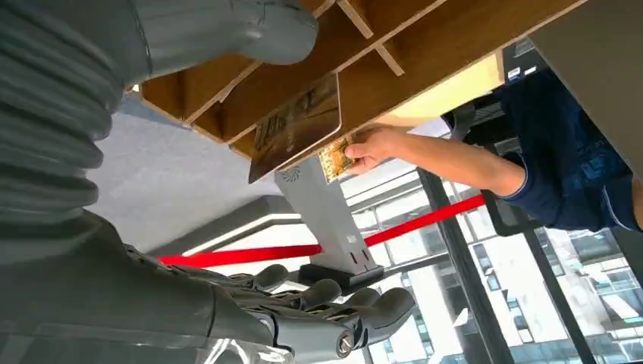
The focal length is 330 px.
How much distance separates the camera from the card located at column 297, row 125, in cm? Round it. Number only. 16
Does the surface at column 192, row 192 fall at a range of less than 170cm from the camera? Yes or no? No
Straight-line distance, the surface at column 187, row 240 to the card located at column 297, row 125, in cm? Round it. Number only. 419
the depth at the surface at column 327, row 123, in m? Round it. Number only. 0.14
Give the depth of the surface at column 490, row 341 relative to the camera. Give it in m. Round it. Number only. 2.64
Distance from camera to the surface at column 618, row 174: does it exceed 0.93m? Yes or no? No
